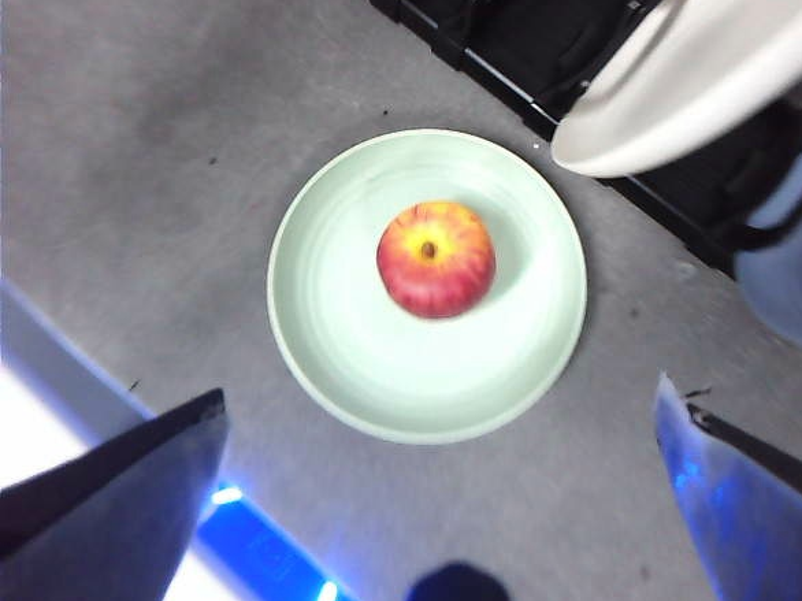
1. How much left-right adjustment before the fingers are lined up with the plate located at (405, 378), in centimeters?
Left by 2.7 centimeters
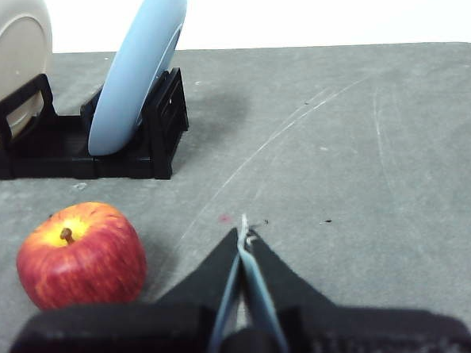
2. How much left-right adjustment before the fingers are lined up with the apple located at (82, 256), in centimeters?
Left by 9.0 centimeters
